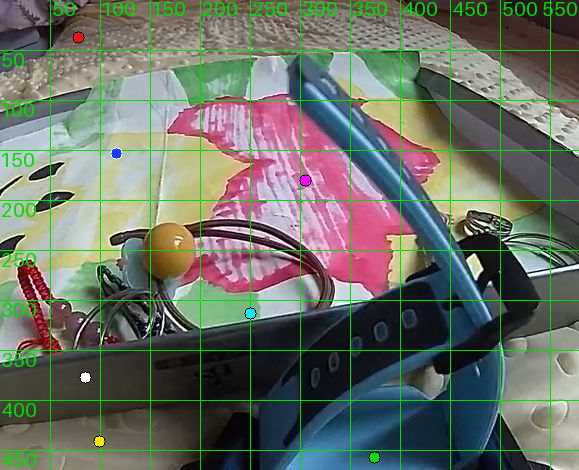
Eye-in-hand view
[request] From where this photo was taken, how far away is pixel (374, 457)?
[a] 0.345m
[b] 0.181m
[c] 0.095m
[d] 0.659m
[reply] [c]
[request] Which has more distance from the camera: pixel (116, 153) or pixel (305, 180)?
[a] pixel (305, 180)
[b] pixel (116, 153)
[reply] [b]
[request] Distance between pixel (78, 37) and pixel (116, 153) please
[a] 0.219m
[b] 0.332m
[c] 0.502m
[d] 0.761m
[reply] [d]
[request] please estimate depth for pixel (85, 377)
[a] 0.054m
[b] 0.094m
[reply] [b]
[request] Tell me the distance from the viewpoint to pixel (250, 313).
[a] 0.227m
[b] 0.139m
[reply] [b]
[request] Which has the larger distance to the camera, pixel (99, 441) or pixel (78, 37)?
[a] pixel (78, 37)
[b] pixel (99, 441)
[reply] [a]
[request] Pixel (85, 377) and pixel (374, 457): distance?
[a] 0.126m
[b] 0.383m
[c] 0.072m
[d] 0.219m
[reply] [c]
